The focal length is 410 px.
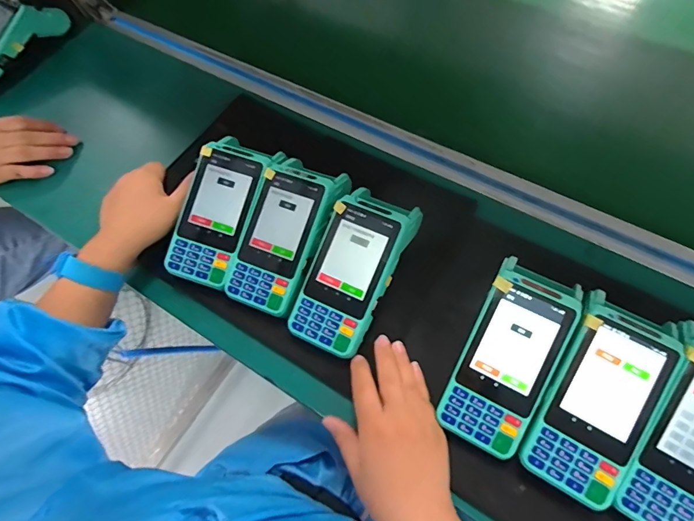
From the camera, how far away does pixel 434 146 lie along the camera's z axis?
1.737 ft

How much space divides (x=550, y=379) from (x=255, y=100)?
0.481 metres

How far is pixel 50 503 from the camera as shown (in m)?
0.290

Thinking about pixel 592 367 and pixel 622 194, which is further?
pixel 622 194

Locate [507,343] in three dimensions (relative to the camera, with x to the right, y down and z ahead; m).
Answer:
(0.139, 0.072, 0.346)

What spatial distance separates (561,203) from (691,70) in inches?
26.28

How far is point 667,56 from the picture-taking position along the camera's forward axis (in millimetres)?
810

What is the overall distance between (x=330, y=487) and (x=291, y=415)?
14.4 cm

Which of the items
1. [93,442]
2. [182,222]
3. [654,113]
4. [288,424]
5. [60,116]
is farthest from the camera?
[654,113]

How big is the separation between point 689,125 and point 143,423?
4.428 feet

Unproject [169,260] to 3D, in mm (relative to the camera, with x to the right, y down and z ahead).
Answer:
(-185, 0, 455)

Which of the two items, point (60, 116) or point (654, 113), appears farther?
point (654, 113)

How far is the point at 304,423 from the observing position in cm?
53.8

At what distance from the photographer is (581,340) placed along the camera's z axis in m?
0.327

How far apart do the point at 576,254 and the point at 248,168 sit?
360 mm

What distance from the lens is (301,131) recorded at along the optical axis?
0.537 metres

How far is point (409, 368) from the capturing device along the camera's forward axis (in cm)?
38.2

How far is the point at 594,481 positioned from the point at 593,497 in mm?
12

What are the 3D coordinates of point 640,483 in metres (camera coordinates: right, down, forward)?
(0.230, 0.174, 0.302)

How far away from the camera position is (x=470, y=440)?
0.345m

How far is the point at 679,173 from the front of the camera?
33.07 inches

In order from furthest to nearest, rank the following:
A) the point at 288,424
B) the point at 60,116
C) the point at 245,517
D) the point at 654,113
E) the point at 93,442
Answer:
1. the point at 654,113
2. the point at 60,116
3. the point at 288,424
4. the point at 93,442
5. the point at 245,517
